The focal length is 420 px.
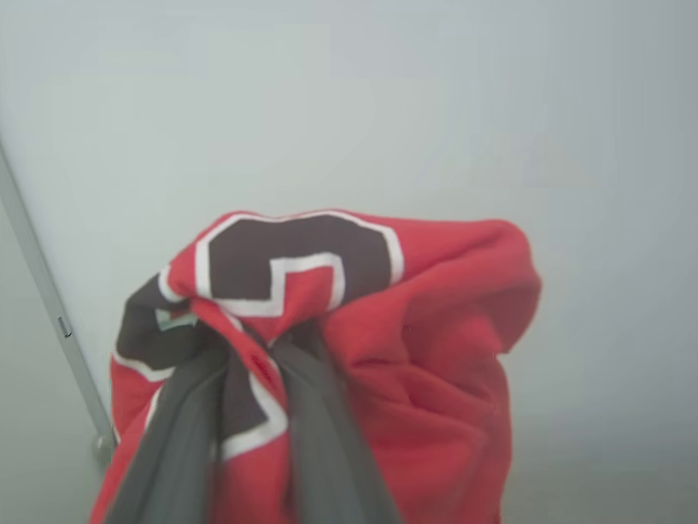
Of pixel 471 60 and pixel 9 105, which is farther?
pixel 9 105

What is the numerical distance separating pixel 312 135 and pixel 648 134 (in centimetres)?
33.6

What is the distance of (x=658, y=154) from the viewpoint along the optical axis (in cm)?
45.9

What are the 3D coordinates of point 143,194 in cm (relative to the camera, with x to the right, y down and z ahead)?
(-28.1, -9.3, 53.3)

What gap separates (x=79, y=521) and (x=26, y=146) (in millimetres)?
577

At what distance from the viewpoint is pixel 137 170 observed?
0.52 metres

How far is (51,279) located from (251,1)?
0.47m

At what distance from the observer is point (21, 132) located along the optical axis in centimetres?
52.1

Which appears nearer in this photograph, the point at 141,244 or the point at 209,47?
the point at 209,47

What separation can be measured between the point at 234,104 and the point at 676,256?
510mm

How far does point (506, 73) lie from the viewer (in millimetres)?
447

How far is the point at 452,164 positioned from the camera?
48.2 centimetres

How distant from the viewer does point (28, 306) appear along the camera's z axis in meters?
0.51

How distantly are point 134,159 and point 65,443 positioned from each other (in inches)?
17.14

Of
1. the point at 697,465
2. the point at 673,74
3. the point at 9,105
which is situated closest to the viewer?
the point at 673,74

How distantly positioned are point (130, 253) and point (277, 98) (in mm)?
308

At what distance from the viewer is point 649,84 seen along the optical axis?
439 mm

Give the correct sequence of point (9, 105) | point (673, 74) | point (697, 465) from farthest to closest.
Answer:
1. point (697, 465)
2. point (9, 105)
3. point (673, 74)

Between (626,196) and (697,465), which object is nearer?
(626,196)

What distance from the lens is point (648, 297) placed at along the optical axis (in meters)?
0.51

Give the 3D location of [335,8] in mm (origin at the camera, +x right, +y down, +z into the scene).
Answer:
(-15, -267, 439)

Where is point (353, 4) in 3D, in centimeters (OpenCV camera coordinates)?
(0.4, -26.7, 43.7)

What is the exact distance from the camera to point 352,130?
1.572ft
